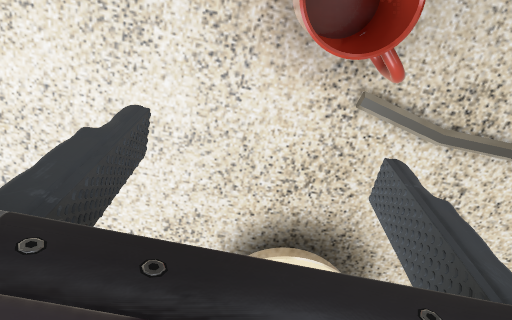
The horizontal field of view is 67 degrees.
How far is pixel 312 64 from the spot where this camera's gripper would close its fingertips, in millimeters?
216

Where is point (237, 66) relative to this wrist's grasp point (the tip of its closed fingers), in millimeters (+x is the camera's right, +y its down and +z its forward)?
(-22, -89, 191)

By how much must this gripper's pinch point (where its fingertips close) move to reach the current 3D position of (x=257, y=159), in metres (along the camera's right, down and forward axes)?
(-0.002, 0.001, 0.229)

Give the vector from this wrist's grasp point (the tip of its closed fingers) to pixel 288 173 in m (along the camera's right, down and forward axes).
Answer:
(0.031, 0.016, 0.234)

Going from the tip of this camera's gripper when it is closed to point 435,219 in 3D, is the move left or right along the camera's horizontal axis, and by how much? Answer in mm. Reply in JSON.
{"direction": "right", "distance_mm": 58}

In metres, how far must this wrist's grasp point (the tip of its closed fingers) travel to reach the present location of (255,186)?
0.24

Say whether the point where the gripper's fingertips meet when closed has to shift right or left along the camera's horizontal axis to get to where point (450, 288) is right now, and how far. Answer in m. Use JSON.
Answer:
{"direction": "right", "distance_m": 0.054}

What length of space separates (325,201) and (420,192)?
283 mm

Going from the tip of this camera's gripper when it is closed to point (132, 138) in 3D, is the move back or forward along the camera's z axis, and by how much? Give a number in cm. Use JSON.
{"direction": "back", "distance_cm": 3.0}

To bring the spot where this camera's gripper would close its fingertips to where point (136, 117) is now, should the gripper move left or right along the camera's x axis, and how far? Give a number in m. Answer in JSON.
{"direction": "left", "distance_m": 0.054}

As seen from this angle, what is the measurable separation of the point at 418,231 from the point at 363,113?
0.881 ft

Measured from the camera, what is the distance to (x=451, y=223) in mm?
132

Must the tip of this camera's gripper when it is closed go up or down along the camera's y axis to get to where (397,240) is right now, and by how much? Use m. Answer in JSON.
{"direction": "down", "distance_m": 0.034}

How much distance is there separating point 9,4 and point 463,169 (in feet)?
1.57

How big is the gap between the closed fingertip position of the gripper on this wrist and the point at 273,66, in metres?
0.21

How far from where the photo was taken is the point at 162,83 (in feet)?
1.26

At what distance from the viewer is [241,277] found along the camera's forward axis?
70 mm

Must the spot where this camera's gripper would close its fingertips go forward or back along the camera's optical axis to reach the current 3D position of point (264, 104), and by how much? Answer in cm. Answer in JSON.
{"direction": "forward", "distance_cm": 20.5}

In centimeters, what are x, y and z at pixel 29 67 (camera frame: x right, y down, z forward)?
(-22.1, -9.0, 38.0)

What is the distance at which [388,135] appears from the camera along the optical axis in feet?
1.32
